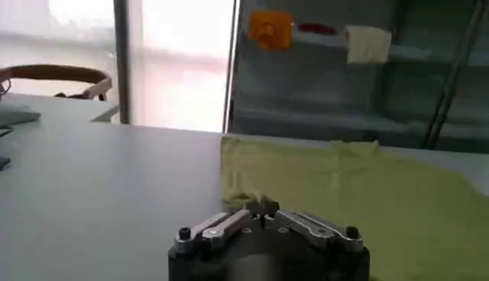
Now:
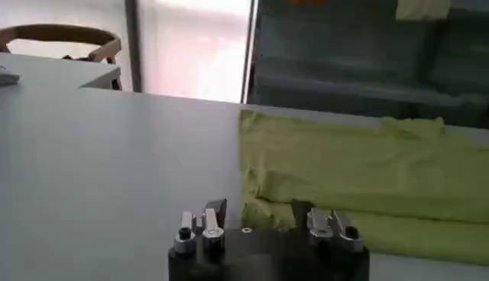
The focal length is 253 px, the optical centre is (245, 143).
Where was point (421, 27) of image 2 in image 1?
[373, 68]
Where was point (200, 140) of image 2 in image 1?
[191, 160]
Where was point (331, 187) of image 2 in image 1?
[285, 188]
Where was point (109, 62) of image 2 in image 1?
[101, 97]
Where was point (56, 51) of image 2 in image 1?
[50, 88]
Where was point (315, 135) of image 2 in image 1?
[279, 155]
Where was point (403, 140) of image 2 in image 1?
[346, 157]
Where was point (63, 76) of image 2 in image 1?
[74, 113]
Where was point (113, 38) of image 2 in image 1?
[105, 77]
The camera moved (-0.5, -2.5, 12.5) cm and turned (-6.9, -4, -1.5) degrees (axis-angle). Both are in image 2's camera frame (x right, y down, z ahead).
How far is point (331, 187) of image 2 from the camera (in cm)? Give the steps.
In image 1: (285, 188)
Lens distortion: small
With the camera's turn undone = (285, 188) rotated by (6.9, 4, 1.5) degrees = (302, 159)
Disparity in x = 302 − 331 = -29 px
Pixels from centre = 302 − 245 = 57 px
Depth = (focal length × move right − pixels from centre × move ahead) ÷ disparity = (253 × (-0.5) − 57 × 12.5) ÷ (-29) = (-126.5 − 712.5) ÷ (-29) = -839 ÷ (-29) = 28.9 cm
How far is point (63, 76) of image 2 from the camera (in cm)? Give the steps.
In image 1: (74, 113)
Lens distortion: small
With the camera's turn undone = (74, 113) rotated by (6.9, 4, 1.5) degrees = (96, 79)
Disparity in x = 96 − 63 = 33 px
Pixels from centre = 96 − 245 = -149 px
Depth = (focal length × move right − pixels from centre × move ahead) ÷ disparity = (253 × (-0.5) − (-149) × 12.5) ÷ 33 = (-126.5 − (-1862.5)) ÷ 33 = 1736 ÷ 33 = 52.6 cm
